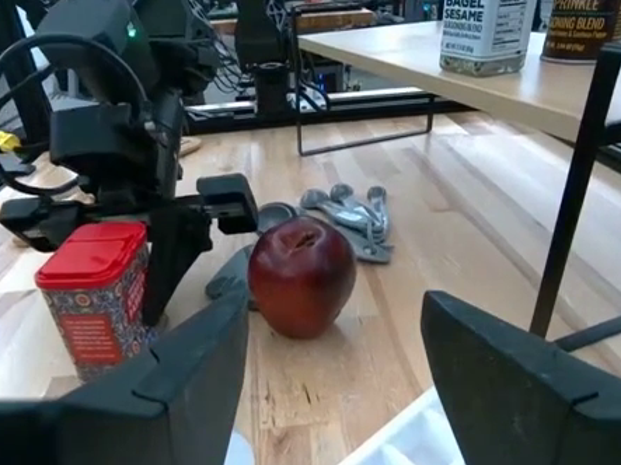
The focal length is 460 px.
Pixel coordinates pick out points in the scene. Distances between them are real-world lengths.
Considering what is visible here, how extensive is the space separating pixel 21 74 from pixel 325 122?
1.497 feet

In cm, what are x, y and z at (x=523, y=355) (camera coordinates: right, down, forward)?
(3.4, 1.9, 7.2)

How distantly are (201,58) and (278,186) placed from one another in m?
0.185

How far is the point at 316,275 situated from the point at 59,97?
198 millimetres

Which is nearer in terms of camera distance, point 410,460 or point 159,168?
point 410,460

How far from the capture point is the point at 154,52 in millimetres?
348

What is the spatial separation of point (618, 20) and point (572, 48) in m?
0.031

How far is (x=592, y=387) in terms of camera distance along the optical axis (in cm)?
6.3

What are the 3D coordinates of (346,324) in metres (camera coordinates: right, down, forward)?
(0.025, 0.063, 0.310)

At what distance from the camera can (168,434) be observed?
0.184ft

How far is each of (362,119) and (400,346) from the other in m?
0.511

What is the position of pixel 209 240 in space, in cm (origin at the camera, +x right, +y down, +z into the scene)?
(-7.5, 0.6, 33.3)

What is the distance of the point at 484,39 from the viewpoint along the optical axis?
305 millimetres

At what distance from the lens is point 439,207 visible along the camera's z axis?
0.455m

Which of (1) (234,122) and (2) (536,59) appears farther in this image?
(1) (234,122)

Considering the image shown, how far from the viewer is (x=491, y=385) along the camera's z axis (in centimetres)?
7.6

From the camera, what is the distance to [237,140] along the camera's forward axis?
0.679 m

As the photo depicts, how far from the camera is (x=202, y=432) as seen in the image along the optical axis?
0.230 feet

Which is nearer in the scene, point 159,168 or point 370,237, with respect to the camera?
point 159,168

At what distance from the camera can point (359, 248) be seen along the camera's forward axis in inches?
14.94

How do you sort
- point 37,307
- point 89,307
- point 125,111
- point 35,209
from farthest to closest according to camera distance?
point 37,307 > point 35,209 > point 125,111 > point 89,307

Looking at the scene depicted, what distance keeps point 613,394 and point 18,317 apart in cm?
38.4

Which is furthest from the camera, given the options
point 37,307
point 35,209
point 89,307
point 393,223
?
point 393,223
